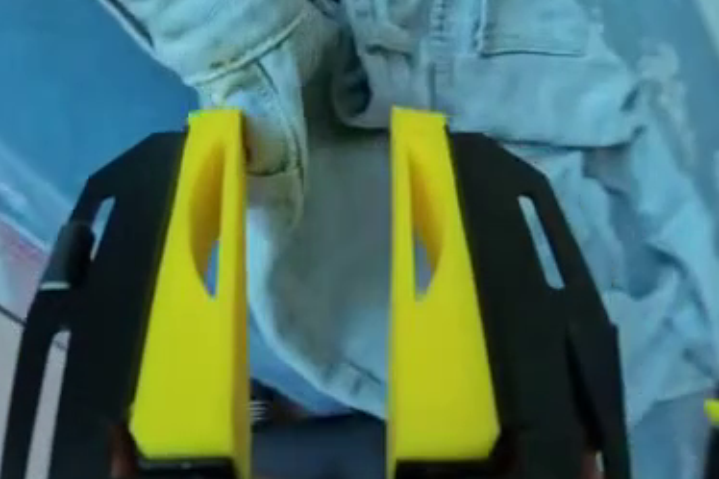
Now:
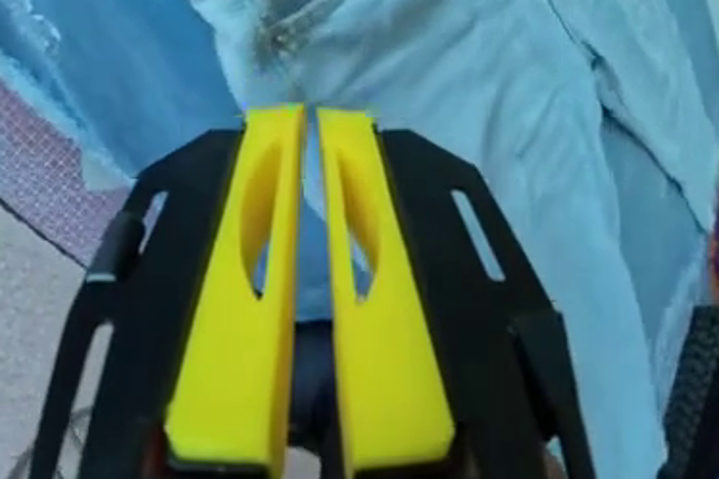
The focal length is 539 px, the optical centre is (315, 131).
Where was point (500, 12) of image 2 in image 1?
[464, 111]
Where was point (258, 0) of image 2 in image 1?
hidden
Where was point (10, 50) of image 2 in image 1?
out of view
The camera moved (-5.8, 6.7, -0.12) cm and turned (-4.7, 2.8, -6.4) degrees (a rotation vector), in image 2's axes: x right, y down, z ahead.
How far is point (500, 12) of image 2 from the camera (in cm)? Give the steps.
In image 1: (464, 111)
Lens distortion: too large to triangulate
Depth: about 47.5 cm
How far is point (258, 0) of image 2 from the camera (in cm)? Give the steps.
In image 1: hidden, so can't triangulate
Depth: about 25.2 cm
